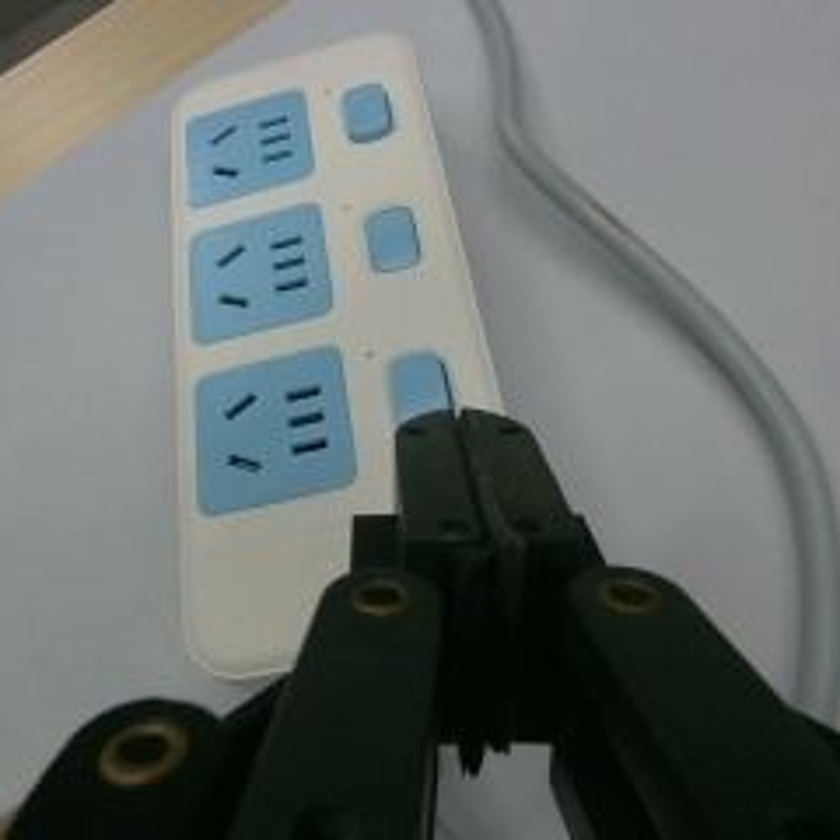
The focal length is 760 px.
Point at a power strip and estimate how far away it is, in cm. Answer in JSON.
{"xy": [327, 306], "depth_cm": 17.3}
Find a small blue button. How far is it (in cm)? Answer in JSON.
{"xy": [365, 103], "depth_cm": 19.7}
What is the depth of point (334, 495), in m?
0.153
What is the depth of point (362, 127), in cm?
19.3
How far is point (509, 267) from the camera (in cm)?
20.4
